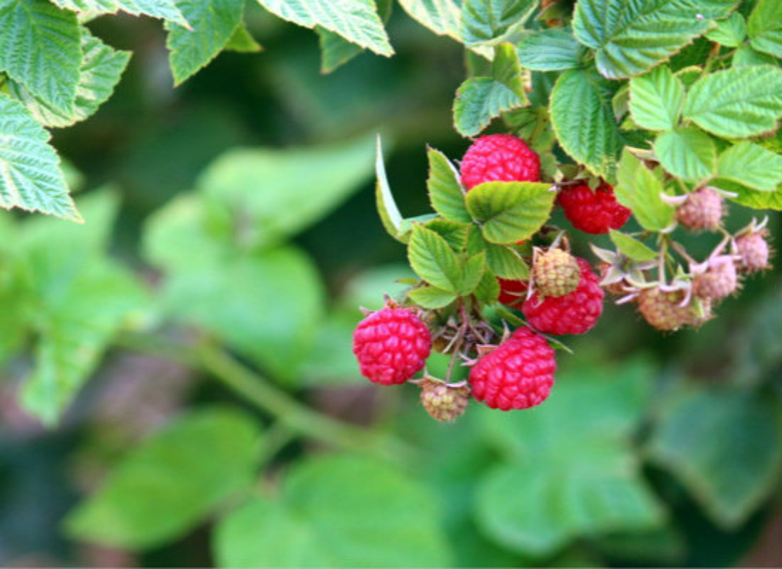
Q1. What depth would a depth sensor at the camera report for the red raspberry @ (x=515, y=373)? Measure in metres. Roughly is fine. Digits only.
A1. 0.32

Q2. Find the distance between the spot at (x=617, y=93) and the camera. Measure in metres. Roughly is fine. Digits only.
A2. 0.33

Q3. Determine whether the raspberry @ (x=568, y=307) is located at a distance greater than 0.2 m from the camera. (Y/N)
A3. Y.

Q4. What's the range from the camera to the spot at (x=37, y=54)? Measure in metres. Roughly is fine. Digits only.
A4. 0.33

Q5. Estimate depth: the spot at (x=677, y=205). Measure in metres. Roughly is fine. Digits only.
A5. 0.30

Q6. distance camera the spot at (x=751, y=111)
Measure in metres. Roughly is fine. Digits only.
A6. 0.31

